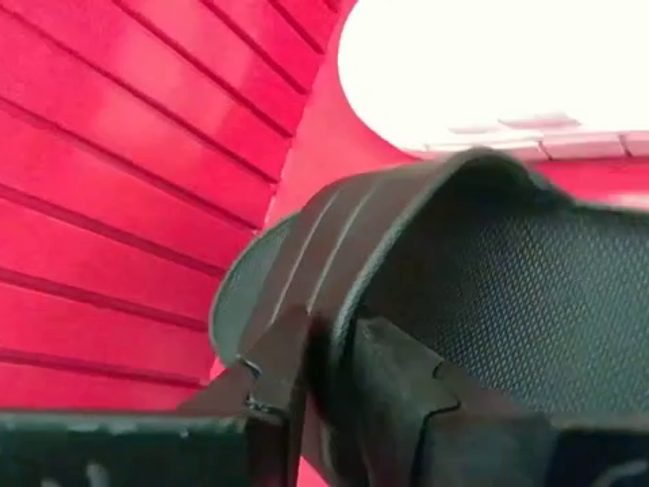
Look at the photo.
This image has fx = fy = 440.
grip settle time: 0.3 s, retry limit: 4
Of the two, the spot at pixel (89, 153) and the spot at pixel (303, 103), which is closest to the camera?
Comparing the spot at pixel (89, 153) and the spot at pixel (303, 103), the smaller distance from the camera belongs to the spot at pixel (89, 153).
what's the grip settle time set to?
The grip settle time is 0.3 s.
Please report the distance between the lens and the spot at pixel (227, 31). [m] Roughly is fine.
The camera sees the spot at pixel (227, 31) at a depth of 0.24 meters.
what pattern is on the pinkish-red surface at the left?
It has roughly parallel grooved lines running across it.
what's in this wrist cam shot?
A gripper's dark jaws are at the strap of a dark slide sandal, with a bright pinkish-red ridged surface and an overexposed white object behind it.
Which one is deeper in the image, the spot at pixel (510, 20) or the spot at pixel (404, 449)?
For the spot at pixel (404, 449) versus the spot at pixel (510, 20), the deeper object is the spot at pixel (510, 20).
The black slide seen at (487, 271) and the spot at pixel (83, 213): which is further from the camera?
Between the black slide seen at (487, 271) and the spot at pixel (83, 213), the more distant from the lens is the spot at pixel (83, 213).
